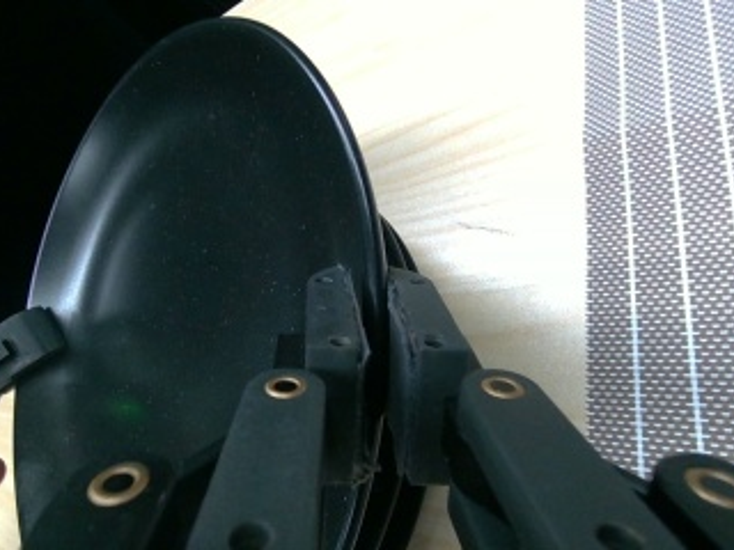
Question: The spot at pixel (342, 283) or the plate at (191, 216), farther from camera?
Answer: The plate at (191, 216), it's more distant.

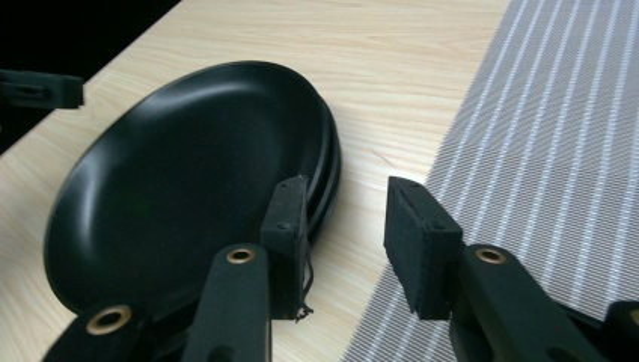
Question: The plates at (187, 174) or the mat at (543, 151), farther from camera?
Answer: The plates, it's more distant.

